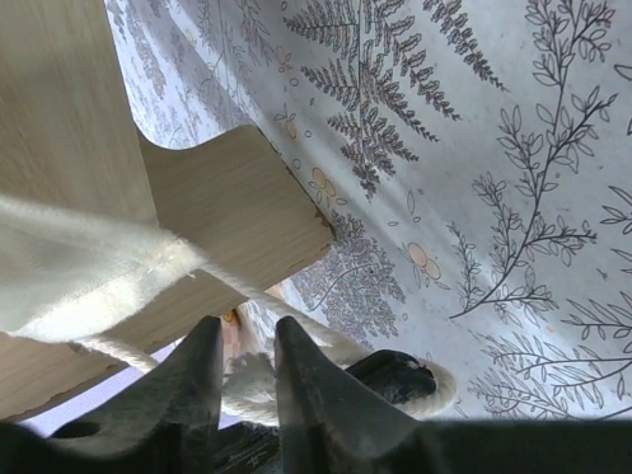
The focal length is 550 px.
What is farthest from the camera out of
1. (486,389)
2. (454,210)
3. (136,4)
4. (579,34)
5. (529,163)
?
(136,4)

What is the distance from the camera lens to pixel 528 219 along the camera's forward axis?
0.144 m

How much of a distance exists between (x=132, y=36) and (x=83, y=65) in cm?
30.9

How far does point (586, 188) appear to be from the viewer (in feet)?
0.409

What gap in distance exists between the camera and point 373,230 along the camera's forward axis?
218 mm

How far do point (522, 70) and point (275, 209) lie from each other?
14.5 cm

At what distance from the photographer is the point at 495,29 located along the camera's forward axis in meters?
0.125

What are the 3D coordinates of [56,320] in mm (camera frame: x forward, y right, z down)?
(142, -71, 23)

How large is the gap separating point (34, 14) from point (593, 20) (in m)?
0.100

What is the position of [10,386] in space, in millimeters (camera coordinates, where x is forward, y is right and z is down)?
(199, -119, 59)

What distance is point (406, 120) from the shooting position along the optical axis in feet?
0.547

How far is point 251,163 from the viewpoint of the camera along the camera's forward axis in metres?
0.262

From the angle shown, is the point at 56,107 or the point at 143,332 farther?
the point at 143,332

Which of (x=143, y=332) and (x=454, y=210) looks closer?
(x=454, y=210)

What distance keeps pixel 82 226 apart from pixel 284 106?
0.134 m

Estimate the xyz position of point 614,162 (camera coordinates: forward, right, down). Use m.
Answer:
(0.116, 0.058, -0.015)

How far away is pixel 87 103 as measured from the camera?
117 millimetres

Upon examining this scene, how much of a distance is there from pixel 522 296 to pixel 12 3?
14.1 centimetres

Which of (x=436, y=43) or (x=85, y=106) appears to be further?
(x=436, y=43)

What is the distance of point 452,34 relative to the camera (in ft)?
0.446

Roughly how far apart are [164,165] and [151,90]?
0.614 ft

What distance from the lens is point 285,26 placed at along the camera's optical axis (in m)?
0.199

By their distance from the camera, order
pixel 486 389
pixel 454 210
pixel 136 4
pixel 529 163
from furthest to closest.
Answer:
pixel 136 4 → pixel 486 389 → pixel 454 210 → pixel 529 163
